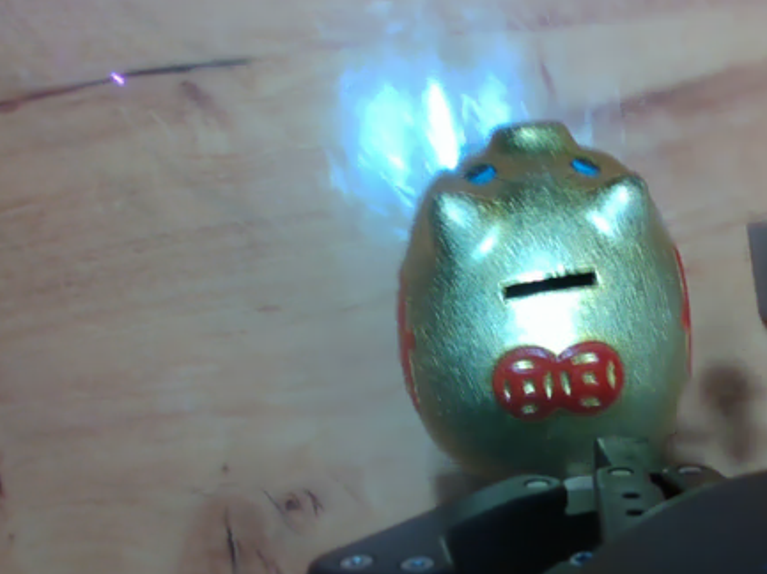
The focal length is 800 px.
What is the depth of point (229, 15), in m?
0.415
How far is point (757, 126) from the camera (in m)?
0.427
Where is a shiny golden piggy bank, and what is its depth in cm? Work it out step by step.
Position in the image: (546, 318)
Edge pixels: (399, 299), (686, 299)
Apparent size = 686 − 399 = 287 px
Real size ≈ 12.0 cm
Distance = focal length × real size ÷ apparent size = 800 × 12.0 ÷ 287 = 33.4 cm
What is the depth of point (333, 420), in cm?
42.4
